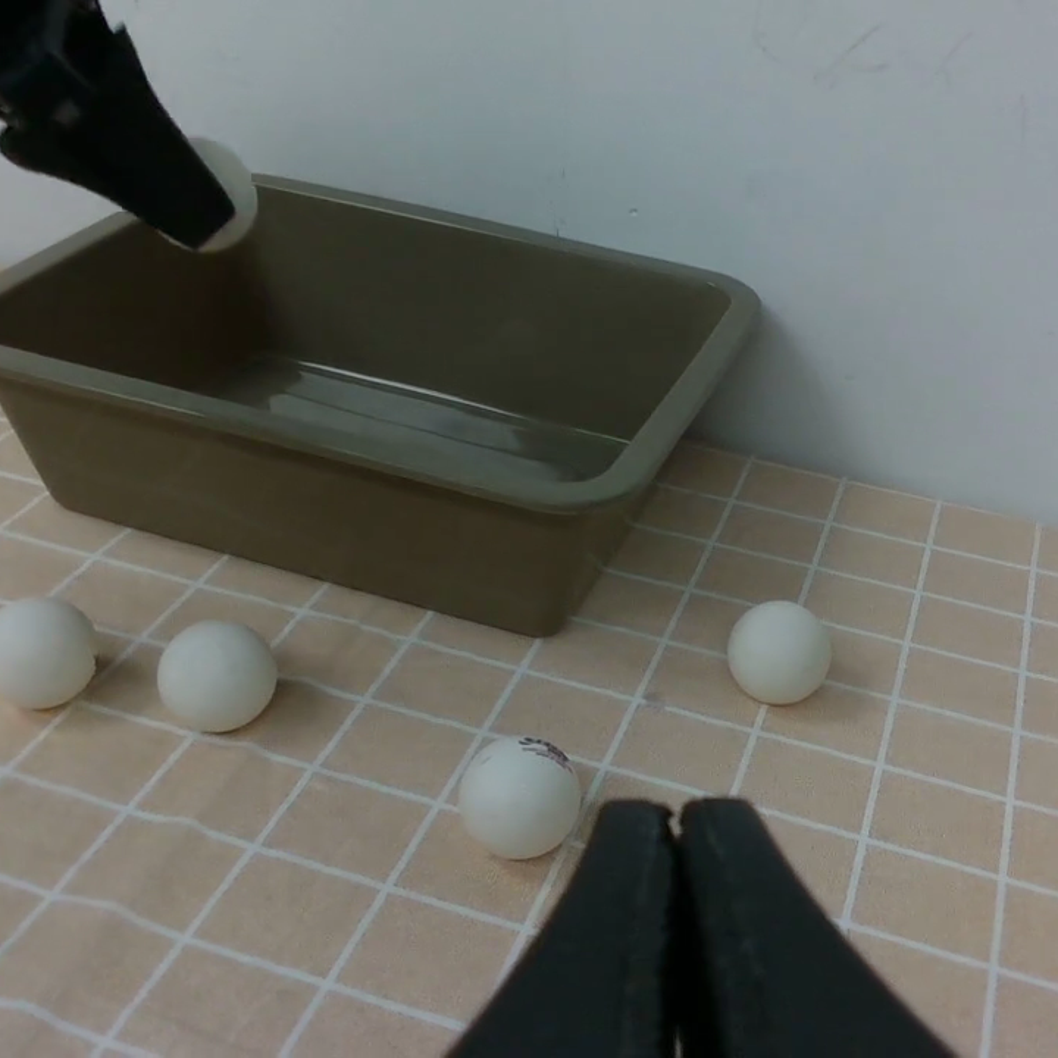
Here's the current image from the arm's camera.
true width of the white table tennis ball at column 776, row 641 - 4cm
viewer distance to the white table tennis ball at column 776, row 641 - 51cm
